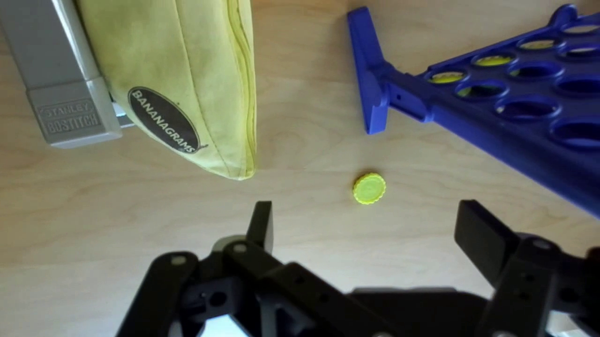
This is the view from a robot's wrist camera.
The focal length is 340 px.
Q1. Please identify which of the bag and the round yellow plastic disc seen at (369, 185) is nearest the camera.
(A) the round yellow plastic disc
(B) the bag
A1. (B)

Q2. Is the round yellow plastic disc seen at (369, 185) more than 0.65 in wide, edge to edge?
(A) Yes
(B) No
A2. (A)

